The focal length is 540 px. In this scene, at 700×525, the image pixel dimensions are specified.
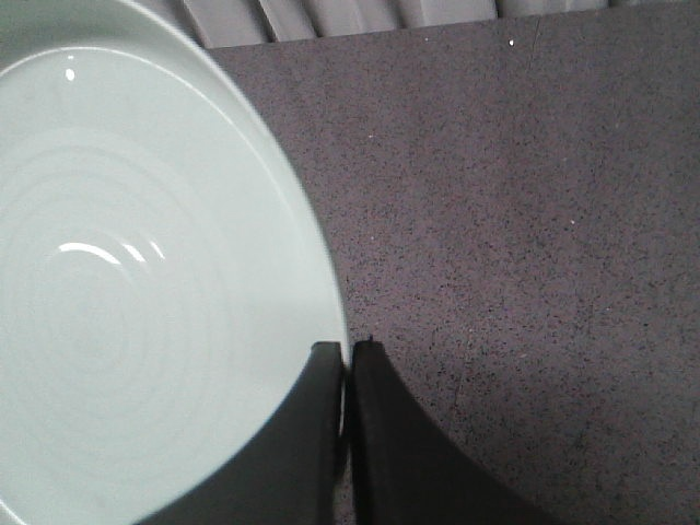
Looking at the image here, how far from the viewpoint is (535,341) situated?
403 millimetres

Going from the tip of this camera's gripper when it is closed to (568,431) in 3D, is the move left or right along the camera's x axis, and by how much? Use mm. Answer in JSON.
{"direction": "right", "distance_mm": 146}

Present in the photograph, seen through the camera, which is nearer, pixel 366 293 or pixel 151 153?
pixel 151 153

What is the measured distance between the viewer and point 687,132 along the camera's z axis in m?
0.475

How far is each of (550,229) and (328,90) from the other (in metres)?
0.344

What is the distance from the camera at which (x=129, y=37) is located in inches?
5.40

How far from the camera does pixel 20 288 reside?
16.6 centimetres

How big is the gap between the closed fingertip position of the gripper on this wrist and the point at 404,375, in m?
0.309

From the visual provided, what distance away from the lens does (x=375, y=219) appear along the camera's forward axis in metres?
0.523

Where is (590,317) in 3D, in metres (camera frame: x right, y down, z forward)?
(0.179, 0.054, 0.401)

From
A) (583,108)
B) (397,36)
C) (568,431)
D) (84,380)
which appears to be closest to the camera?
(84,380)

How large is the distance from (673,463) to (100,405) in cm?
33.1

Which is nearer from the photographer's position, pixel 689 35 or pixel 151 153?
pixel 151 153

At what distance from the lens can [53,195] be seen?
157 millimetres

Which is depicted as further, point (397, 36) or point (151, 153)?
point (397, 36)

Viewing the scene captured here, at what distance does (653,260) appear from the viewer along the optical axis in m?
0.413

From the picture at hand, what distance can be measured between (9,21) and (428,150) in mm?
449

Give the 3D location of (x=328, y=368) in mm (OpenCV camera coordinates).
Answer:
(-4, 23, 100)

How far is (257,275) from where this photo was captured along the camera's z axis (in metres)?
0.147

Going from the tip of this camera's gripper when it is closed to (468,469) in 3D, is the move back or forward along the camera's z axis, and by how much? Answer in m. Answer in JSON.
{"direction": "back", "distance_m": 0.049}

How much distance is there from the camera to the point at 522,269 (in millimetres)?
443

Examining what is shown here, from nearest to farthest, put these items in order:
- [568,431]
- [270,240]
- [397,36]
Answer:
[270,240], [568,431], [397,36]

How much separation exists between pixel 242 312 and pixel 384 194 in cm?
40.3

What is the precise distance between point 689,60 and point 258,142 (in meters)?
0.543

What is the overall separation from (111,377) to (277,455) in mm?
111

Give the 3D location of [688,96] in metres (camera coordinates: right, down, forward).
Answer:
(0.313, -0.136, 0.499)

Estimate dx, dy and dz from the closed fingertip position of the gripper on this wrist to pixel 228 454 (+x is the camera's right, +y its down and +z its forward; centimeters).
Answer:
(-3.4, 2.9, 3.3)
